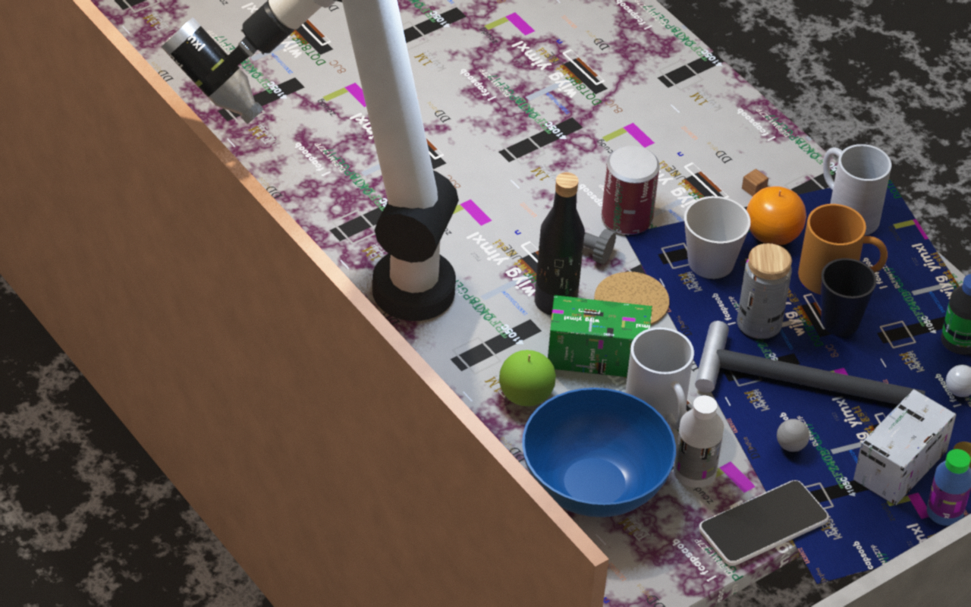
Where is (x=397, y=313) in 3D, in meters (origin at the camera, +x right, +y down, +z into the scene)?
(-0.119, 0.014, 3.936)

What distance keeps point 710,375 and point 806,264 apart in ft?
0.810

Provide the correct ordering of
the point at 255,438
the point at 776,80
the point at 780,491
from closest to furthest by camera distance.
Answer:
the point at 780,491, the point at 255,438, the point at 776,80

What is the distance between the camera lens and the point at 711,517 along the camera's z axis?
371.9 cm

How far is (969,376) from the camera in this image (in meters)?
3.866

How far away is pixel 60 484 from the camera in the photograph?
4518 millimetres

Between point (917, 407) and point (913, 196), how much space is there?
133.3 centimetres

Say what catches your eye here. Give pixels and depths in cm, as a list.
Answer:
- mug (859,180): 402.1 cm
- bottle (699,444): 370.3 cm

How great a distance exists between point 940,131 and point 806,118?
0.240 meters

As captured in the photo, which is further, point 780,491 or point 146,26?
point 146,26

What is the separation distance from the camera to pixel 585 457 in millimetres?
3785

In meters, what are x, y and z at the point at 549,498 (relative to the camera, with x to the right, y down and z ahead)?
(0.077, 0.234, 3.457)

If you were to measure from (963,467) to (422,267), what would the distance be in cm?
77.4

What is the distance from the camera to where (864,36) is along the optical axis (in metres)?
5.346

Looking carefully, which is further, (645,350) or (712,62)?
(712,62)

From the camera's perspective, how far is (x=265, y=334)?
12.964 ft

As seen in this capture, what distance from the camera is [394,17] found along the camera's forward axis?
362.9 cm

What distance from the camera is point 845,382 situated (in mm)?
3871
